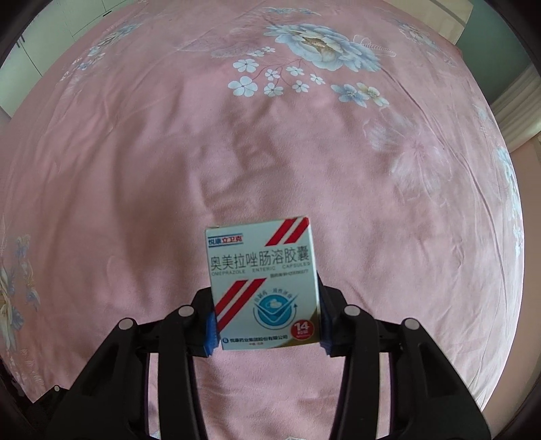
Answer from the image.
width of the omeprazole capsule box (cm)? Return JSON. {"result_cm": 4.3}
